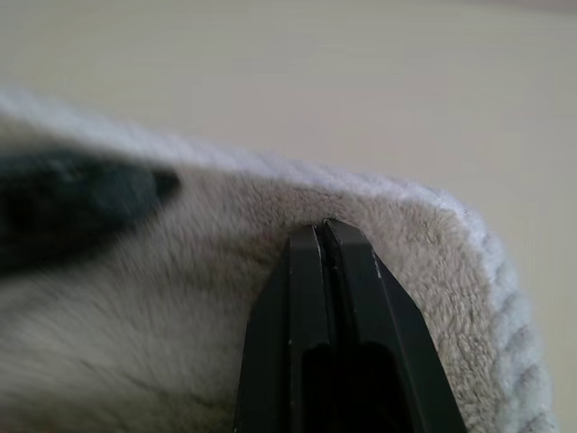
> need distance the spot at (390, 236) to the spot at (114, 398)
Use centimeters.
7.7 cm
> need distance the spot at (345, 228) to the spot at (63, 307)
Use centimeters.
6.9 cm
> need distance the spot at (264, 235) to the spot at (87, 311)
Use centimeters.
4.6 cm
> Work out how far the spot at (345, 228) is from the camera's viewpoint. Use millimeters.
90 mm
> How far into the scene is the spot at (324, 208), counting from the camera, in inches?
4.0 in
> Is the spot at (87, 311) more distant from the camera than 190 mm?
no
